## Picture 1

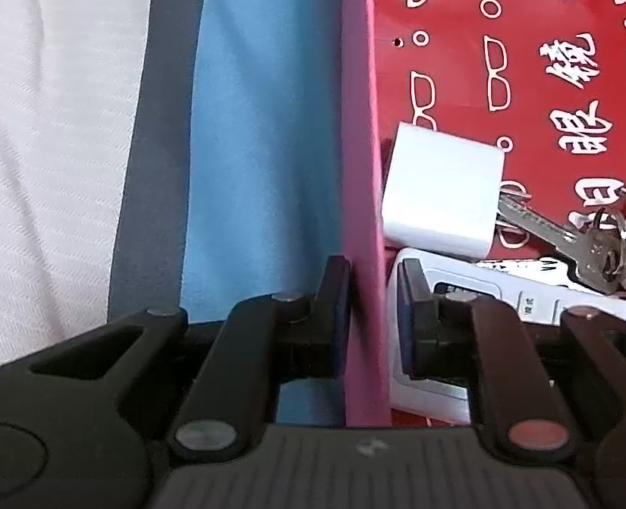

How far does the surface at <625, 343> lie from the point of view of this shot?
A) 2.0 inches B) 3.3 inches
B) 3.3 inches
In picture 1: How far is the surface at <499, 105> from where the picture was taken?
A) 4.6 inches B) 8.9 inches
B) 8.9 inches
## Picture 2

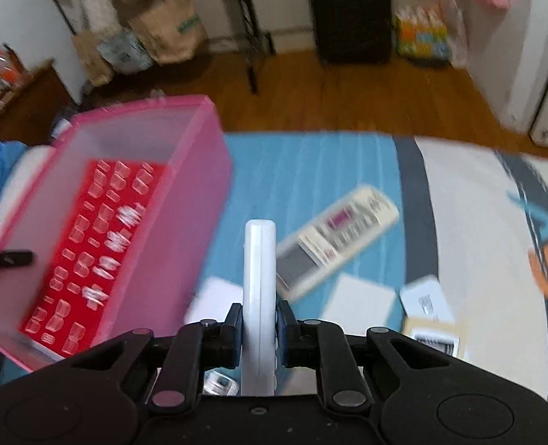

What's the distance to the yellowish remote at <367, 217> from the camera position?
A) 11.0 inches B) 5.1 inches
A) 11.0 inches
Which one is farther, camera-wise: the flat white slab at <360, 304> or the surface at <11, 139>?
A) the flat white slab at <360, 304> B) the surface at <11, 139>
B) the surface at <11, 139>
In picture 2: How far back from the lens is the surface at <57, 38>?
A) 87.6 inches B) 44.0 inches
B) 44.0 inches
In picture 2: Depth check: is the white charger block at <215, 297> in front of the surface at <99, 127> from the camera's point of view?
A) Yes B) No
A) Yes
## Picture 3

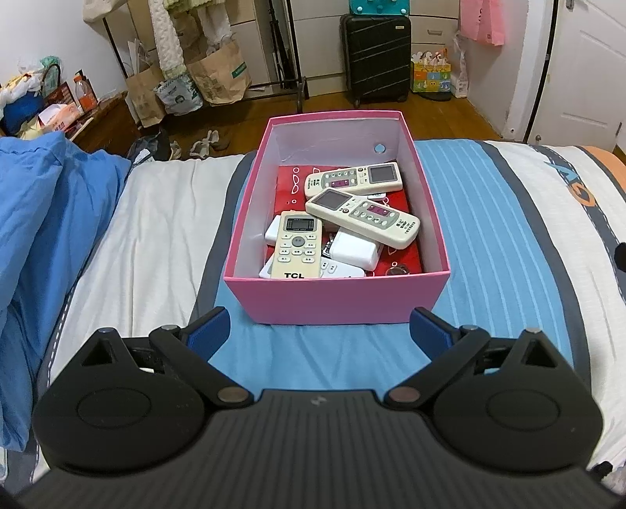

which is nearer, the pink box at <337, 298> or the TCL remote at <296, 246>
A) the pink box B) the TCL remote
A) the pink box
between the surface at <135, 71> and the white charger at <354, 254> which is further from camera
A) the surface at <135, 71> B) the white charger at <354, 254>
A) the surface at <135, 71>
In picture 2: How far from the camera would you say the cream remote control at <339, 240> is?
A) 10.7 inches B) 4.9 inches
A) 10.7 inches
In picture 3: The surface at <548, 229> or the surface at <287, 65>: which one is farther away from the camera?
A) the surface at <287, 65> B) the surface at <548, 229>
A) the surface at <287, 65>
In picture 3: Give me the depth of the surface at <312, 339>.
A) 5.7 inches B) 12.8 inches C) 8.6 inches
B) 12.8 inches
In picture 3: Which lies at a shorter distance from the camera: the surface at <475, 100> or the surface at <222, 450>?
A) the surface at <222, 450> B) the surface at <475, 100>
A) the surface at <222, 450>
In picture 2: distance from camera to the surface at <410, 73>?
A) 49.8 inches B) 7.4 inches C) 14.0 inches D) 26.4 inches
A) 49.8 inches
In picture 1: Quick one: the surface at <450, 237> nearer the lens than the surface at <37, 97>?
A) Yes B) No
A) Yes
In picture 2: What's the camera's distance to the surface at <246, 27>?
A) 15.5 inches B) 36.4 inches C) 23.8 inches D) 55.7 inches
D) 55.7 inches
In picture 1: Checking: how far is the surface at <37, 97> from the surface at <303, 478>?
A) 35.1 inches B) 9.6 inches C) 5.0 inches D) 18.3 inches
B) 9.6 inches
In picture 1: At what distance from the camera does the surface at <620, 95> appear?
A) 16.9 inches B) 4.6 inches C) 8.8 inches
C) 8.8 inches
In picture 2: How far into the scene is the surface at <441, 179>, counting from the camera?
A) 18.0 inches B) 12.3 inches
B) 12.3 inches
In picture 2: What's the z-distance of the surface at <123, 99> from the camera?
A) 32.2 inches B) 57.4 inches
B) 57.4 inches
